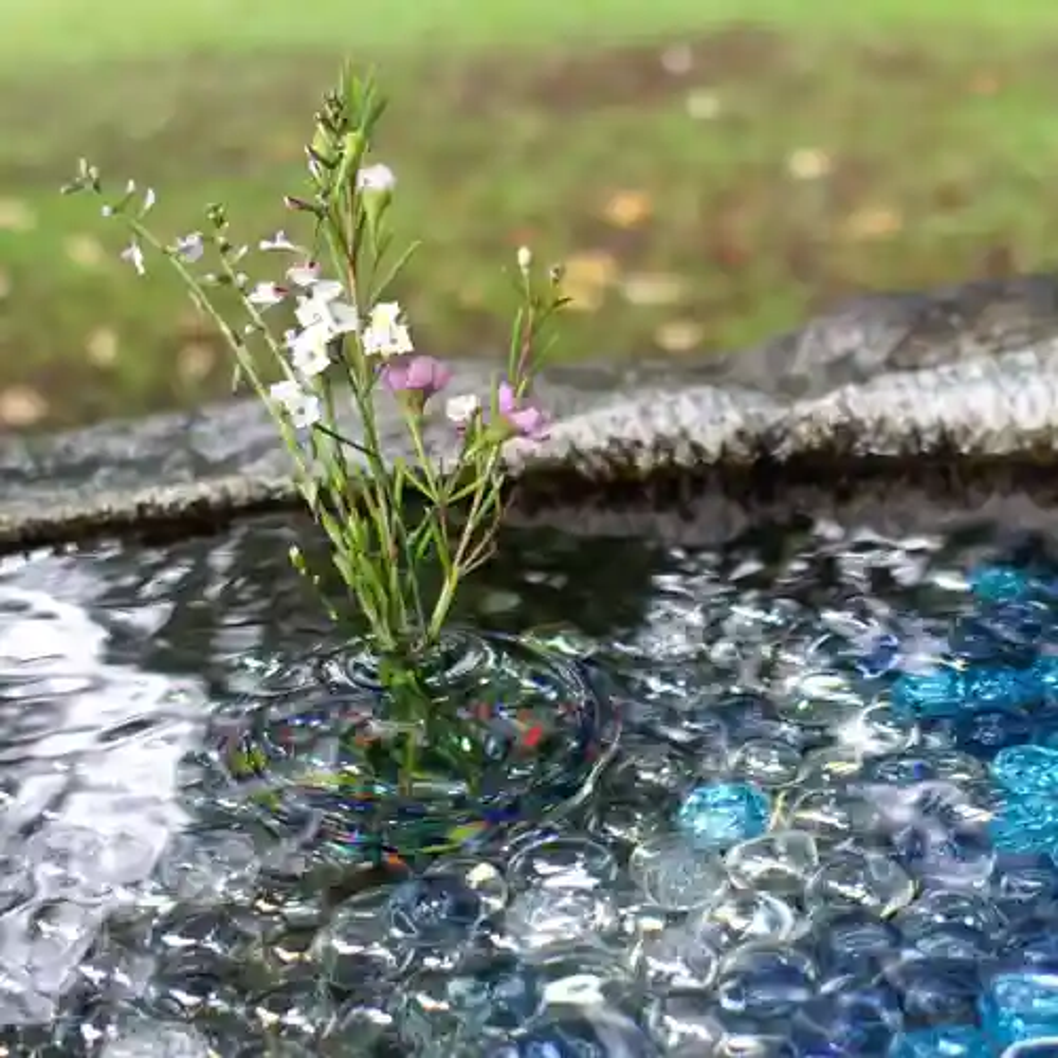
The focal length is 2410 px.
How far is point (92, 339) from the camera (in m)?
0.63
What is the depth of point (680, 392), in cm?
63.1
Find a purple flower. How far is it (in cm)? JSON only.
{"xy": [415, 375], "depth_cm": 45.7}
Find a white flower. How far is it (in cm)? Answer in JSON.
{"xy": [326, 312], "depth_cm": 44.9}
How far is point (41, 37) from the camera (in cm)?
63.5
